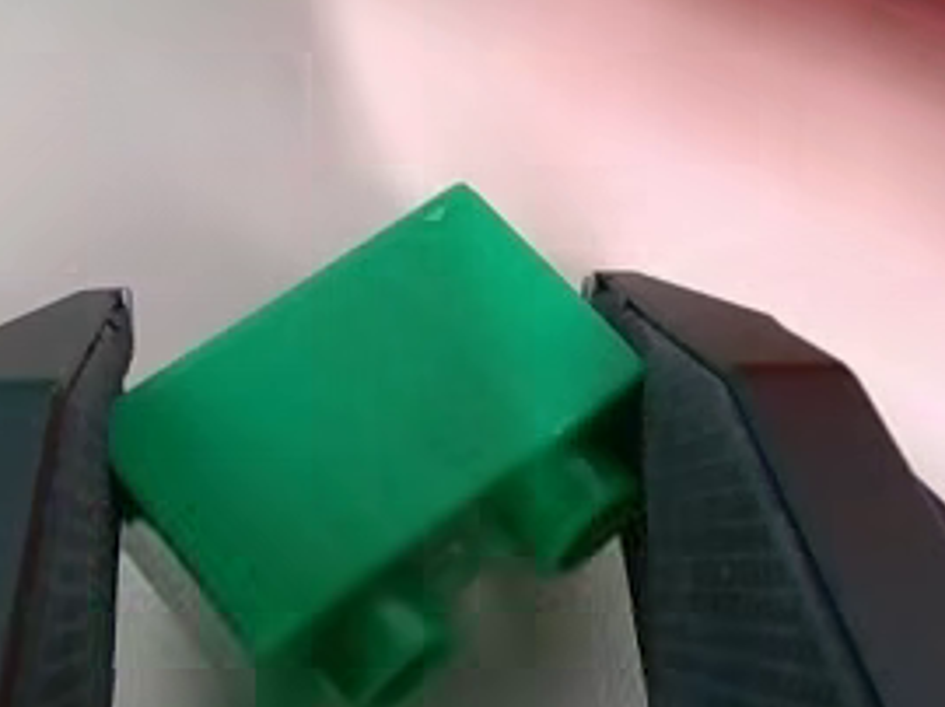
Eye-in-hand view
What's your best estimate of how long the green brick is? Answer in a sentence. It comes to about 3 cm.
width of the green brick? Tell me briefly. Around 2 cm, I'd say.
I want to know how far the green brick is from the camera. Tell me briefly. Looks like 8 cm.
